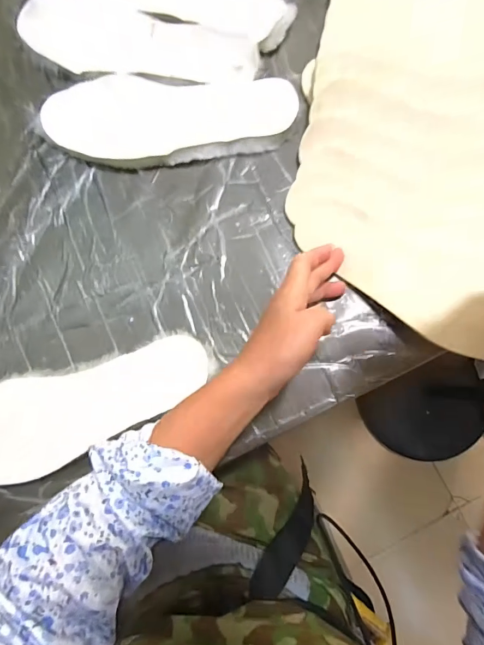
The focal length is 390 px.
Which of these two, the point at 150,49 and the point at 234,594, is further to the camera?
the point at 150,49

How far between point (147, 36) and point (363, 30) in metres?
0.219

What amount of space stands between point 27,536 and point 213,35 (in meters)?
0.470

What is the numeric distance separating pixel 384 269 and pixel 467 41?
226mm

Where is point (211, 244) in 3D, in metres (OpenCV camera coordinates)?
(-0.029, -0.079, 0.395)

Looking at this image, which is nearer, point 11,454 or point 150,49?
point 11,454

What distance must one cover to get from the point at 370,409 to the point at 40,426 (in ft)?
3.019

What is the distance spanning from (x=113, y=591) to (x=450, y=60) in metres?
0.502

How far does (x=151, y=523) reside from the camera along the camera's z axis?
26.1cm

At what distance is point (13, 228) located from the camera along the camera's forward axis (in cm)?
41.0

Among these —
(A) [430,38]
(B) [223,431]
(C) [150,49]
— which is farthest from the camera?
(C) [150,49]

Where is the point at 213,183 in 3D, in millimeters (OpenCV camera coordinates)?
(-29, -144, 405)

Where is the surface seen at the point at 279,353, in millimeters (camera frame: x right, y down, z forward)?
(27, 22, 276)

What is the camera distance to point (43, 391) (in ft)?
1.223

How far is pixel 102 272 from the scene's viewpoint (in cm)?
40.0

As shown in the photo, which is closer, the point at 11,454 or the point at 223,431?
the point at 223,431

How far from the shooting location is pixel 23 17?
420mm

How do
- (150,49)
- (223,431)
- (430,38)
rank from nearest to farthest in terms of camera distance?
(223,431) < (430,38) < (150,49)

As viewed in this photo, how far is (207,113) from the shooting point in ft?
1.306

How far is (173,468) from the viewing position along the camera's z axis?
0.841ft

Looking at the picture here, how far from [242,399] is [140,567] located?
0.128 metres

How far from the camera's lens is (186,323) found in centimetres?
38.7

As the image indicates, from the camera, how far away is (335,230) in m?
0.384
